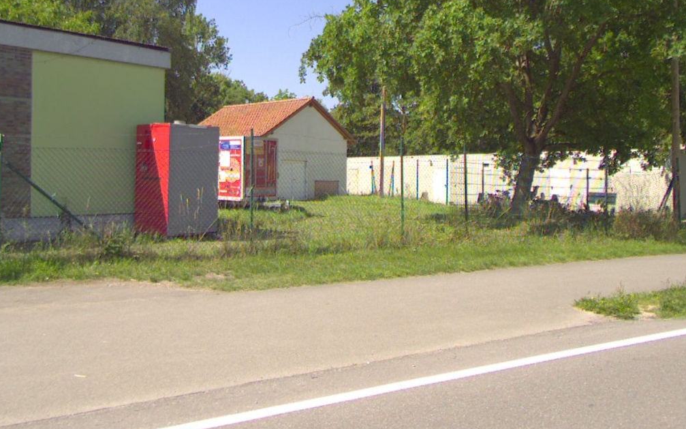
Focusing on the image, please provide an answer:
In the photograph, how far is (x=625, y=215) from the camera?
667 inches

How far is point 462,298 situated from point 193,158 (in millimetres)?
7368

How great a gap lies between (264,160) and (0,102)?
10.3 meters

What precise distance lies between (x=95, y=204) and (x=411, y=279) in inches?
292

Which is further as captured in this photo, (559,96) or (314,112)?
(314,112)

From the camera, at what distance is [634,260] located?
39.0 feet

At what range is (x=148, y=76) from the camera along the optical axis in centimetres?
1415

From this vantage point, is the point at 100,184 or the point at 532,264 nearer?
the point at 532,264

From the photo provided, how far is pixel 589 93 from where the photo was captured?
23.2 m

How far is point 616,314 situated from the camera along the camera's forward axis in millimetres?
7573

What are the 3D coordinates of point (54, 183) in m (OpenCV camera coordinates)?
(-5.66, -0.57, 12.55)

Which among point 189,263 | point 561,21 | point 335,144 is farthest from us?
point 335,144

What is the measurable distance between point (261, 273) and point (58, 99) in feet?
20.9

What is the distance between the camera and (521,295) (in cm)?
846

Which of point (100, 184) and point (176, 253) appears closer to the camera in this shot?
point (176, 253)

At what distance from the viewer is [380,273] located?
9455 millimetres

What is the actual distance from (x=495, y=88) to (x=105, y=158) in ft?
40.1

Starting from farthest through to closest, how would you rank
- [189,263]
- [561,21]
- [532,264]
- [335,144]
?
[335,144] > [561,21] > [532,264] > [189,263]

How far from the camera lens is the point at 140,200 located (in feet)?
44.4

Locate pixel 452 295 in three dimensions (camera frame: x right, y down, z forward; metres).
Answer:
(1.25, 0.90, 8.19)

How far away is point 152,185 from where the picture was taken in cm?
1325

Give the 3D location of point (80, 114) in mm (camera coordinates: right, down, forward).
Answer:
(-5304, -1923, 12887)

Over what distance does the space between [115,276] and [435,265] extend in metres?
4.69
